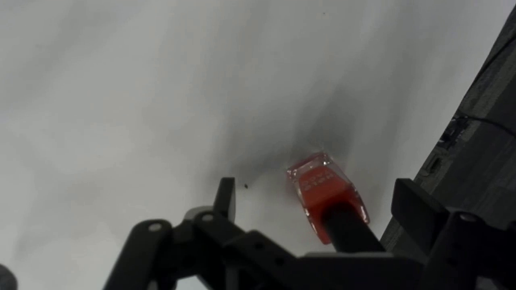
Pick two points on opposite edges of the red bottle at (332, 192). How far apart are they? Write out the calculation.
Physical size ≈ 2.8 cm
Edge pixels: (303, 208), (351, 183)
Size in the image = √((351 - 303)² + (208 - 183)²) = 54 px
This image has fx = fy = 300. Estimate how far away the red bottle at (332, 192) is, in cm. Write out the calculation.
Distance = focal length · physical size / size in the image = 300 · 2.8 / 54 = 15.6 cm
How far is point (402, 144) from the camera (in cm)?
18.8
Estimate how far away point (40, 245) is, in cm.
18.8
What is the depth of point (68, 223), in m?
0.184
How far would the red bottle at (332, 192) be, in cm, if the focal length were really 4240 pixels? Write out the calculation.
Distance = focal length · physical size / size in the image = 4240 · 2.8 / 54 = 219.9 cm
